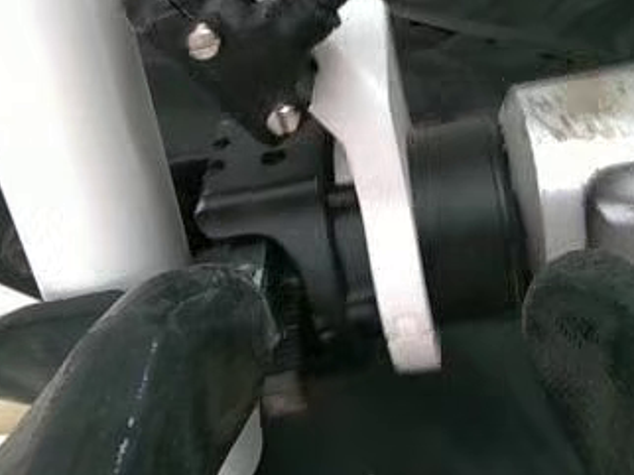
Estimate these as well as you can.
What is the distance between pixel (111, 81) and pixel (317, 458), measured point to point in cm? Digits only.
14.3
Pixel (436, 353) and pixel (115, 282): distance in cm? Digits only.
7.6
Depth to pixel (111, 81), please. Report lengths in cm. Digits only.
17.1
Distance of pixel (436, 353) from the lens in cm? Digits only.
18.2
